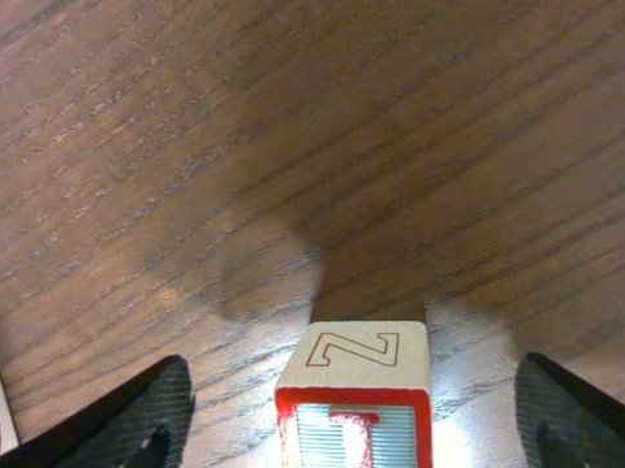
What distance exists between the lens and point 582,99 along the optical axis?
0.272 feet

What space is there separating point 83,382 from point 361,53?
0.386 ft

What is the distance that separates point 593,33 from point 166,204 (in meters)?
0.103

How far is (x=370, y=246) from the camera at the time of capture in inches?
3.92

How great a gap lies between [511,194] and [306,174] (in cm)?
4.6

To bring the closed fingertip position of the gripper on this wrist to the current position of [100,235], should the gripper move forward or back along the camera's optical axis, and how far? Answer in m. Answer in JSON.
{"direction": "forward", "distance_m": 0.020}

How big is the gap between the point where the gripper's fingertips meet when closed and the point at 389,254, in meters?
0.032

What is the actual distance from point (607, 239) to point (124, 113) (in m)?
0.116

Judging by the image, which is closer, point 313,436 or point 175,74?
point 313,436

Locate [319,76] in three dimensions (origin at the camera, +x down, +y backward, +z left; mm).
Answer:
(-35, -94, -2)

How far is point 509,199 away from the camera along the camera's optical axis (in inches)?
3.56

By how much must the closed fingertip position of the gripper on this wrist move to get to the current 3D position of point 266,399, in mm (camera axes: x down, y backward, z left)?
(10, -20, 20)

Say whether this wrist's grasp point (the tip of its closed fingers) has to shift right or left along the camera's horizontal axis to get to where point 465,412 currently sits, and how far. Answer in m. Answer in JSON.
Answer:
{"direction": "right", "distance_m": 0.031}

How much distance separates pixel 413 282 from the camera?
0.099 m

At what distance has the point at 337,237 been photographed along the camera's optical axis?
0.101 m

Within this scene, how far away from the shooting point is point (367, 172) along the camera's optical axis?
96mm

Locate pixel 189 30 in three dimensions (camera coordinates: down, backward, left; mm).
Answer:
(-47, -98, 28)

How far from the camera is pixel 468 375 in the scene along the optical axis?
10.1 cm

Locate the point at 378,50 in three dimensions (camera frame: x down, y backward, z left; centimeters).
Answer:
(-4.0, -9.0, -1.4)

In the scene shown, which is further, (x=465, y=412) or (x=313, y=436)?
(x=465, y=412)

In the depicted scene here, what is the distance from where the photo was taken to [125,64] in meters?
0.103

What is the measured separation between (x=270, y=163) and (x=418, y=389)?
5.9cm

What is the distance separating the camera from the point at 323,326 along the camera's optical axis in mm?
103

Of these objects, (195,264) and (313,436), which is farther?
(195,264)

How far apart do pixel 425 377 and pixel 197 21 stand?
0.091 meters
